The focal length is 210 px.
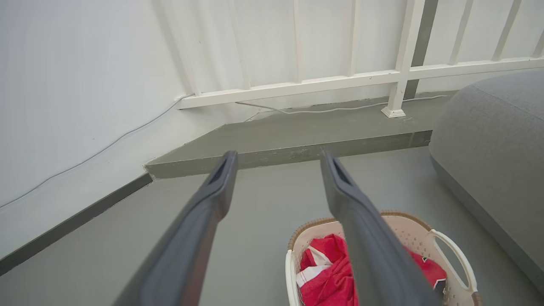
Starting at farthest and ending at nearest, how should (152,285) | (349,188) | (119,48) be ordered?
(119,48)
(349,188)
(152,285)

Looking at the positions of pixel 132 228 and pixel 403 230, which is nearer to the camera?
pixel 403 230

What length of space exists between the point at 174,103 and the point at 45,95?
34.4 centimetres

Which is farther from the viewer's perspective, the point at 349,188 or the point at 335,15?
the point at 335,15

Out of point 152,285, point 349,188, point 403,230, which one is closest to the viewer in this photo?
point 152,285

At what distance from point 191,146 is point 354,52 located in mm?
708

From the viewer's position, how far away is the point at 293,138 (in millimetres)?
806

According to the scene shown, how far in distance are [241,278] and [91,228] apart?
1.790ft

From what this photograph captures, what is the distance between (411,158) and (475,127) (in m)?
0.308

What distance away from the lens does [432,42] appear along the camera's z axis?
0.885m

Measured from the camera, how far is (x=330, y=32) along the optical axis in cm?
75.6

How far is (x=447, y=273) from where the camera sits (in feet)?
1.123

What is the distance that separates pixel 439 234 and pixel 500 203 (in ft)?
0.556

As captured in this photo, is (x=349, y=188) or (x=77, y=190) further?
(x=77, y=190)

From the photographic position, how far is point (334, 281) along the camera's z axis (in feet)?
1.231

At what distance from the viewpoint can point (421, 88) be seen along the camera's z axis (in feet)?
3.260

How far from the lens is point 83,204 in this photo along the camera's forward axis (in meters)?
0.660

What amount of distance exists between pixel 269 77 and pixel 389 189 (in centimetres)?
59.0

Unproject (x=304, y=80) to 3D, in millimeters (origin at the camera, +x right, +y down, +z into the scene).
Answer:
(122, -243, 773)

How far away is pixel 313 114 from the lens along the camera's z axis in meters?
0.958

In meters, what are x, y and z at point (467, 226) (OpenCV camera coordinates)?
(0.496, 0.204, 0.498)

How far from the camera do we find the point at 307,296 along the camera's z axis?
1.195 feet

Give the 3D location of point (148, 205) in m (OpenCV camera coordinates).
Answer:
(-0.424, 0.205, 0.706)
